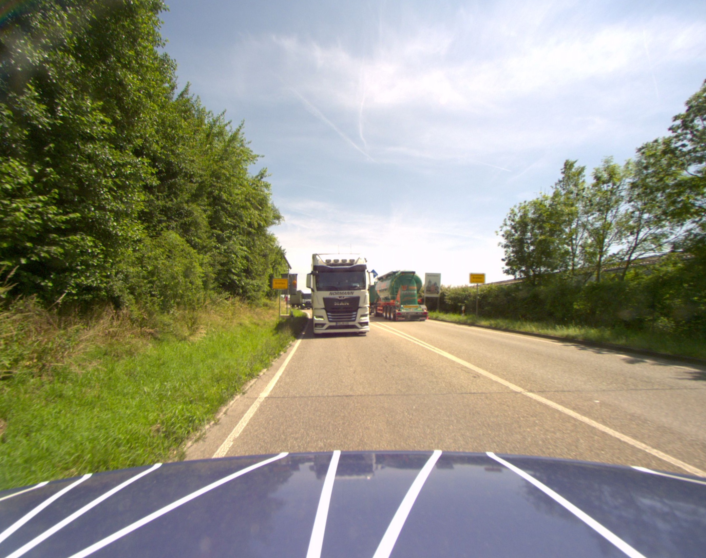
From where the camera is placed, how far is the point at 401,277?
21.0 metres

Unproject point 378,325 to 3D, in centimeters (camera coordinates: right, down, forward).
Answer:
(169, 332, 2092)

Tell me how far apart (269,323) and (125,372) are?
48.4ft

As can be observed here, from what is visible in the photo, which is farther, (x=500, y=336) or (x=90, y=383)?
(x=500, y=336)

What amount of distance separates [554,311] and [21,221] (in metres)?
19.1

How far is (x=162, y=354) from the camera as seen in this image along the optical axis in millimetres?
6964

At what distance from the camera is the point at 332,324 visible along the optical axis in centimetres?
1243

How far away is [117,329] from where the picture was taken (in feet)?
21.3

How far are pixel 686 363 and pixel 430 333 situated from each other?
901 cm

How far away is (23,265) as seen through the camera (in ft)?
15.1

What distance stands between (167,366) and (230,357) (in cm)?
212

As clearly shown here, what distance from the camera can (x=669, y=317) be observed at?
1293 cm

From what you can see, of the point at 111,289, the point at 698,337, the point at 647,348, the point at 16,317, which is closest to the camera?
the point at 16,317

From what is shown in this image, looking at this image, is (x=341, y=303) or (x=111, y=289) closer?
(x=111, y=289)

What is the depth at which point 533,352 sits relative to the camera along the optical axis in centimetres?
933

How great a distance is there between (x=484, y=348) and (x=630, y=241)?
30.8 ft

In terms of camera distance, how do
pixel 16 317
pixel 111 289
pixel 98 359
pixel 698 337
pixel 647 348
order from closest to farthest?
pixel 16 317 < pixel 98 359 < pixel 111 289 < pixel 647 348 < pixel 698 337

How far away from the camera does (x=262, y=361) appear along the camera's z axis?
690cm

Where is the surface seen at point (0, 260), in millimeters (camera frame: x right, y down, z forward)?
(-5703, -294, 4545)

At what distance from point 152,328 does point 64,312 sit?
1.86 m

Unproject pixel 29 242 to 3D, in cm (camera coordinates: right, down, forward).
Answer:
(-524, -58, 459)

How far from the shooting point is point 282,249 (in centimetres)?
3434

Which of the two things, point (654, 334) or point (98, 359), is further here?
point (654, 334)
